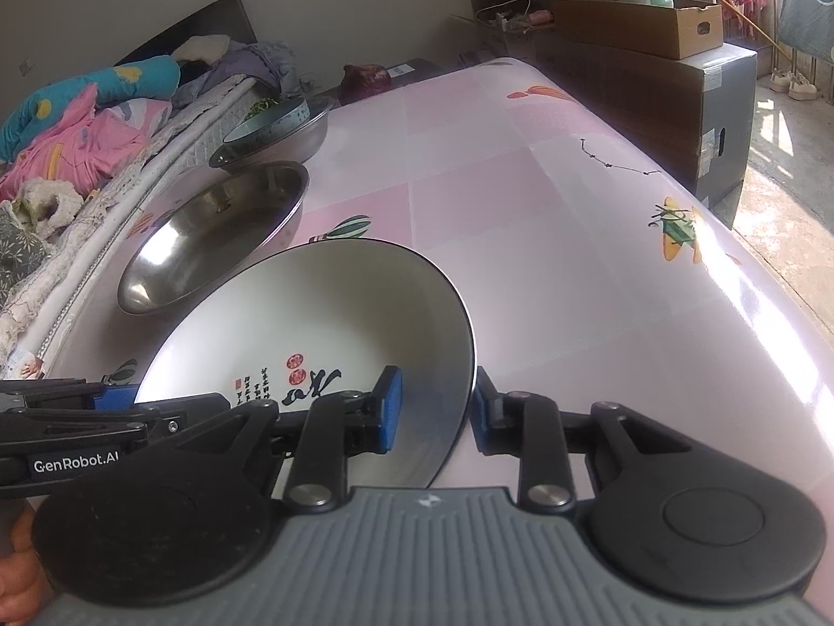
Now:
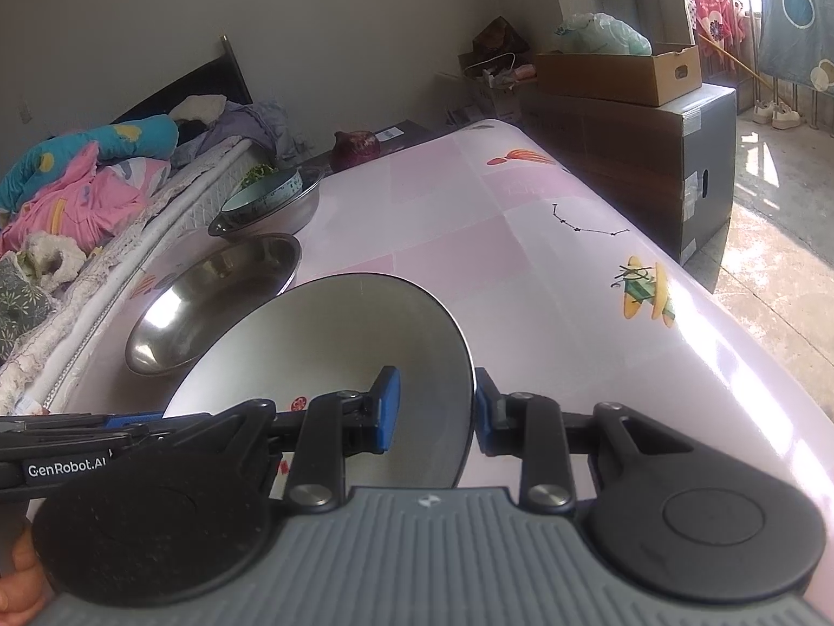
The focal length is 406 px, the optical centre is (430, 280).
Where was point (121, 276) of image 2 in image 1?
[118, 216]
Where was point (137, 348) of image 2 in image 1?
[130, 287]
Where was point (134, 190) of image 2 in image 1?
[134, 131]
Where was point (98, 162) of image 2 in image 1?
[97, 105]
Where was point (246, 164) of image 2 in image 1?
[249, 102]
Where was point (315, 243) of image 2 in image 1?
[324, 174]
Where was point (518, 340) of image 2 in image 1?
[550, 276]
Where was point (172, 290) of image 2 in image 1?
[169, 225]
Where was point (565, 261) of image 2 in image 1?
[597, 196]
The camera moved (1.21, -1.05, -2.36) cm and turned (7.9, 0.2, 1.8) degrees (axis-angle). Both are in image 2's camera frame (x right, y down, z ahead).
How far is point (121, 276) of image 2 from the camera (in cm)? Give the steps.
Same point in image 1: (118, 216)
Lens distortion: too large to triangulate
Estimated depth ≈ 62.7 cm
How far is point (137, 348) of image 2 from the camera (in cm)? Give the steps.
Same point in image 1: (130, 287)
Lens distortion: too large to triangulate
Estimated depth ≈ 30.8 cm
